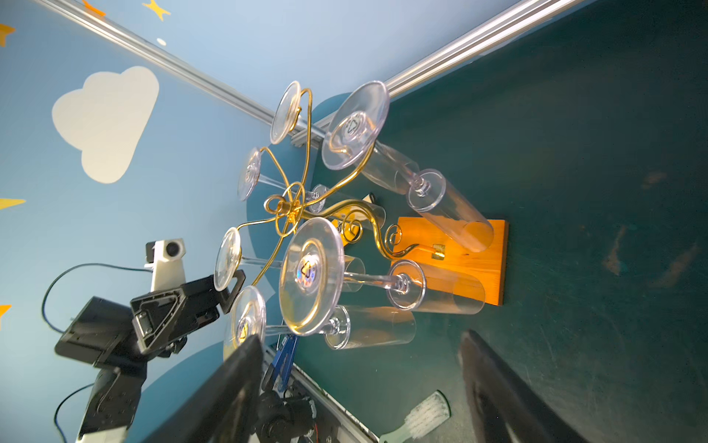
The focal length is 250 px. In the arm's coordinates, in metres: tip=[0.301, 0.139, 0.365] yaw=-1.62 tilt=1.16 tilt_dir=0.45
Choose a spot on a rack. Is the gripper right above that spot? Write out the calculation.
Rack: pixel (290, 207)
Going straight down, the gripper lands at: (567, 344)
Gap right in the picture ≈ -0.139 m
Gap up in the picture ≈ 0.119 m
Picture right, in the arm's axes = (cos(yaw), sin(yaw)) = (cos(-1.62), sin(-1.62)) = (-0.049, -0.999)
Picture up, in the arm's axes = (-sin(yaw), cos(yaw)) = (0.999, -0.049)
Move = gap right × picture right + gap up × picture up = -0.139 × (-0.049, -0.999) + 0.119 × (0.999, -0.049) = (0.126, 0.133) m
Goal = tip + move = (0.301, 0.139) + (0.126, 0.133) = (0.427, 0.272) m
Distance to move = √(0.126² + 0.133²) = 0.183 m
Lined up (within 0.02 m)? 0.183 ≥ 0.02, so no
